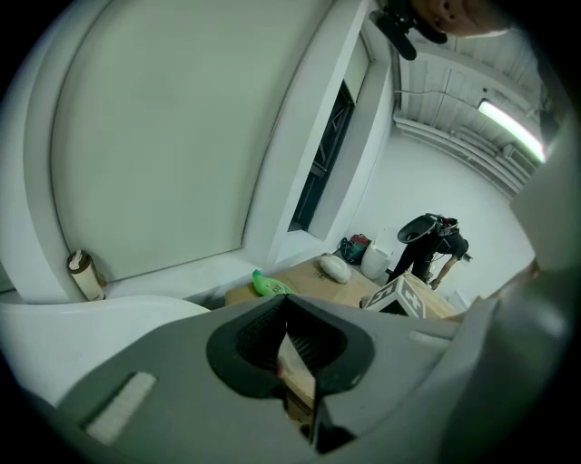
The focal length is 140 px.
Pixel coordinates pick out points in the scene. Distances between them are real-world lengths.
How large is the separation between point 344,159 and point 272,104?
3.101 ft

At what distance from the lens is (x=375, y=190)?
224.6 cm

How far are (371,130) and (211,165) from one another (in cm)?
141.1

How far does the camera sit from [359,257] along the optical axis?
7.429 feet

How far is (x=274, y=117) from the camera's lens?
20.13 inches

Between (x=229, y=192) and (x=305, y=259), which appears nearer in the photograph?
(x=229, y=192)

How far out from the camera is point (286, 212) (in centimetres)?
63.4

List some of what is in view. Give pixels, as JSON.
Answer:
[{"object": "person", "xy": [431, 246]}]

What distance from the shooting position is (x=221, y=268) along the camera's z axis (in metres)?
0.62

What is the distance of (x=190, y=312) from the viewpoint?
1.061 ft

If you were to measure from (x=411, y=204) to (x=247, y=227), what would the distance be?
9.026ft

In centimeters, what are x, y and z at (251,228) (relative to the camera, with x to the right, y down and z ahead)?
(-20.4, -0.6, 72.8)

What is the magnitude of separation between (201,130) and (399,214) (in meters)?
2.89

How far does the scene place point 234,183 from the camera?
1.798ft

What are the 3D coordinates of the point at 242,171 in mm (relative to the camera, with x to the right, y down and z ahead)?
(-201, -252, 547)

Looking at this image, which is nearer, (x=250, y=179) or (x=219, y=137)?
(x=219, y=137)

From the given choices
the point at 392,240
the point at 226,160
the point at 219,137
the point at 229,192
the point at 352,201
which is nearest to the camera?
the point at 219,137

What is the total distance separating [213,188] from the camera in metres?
0.49
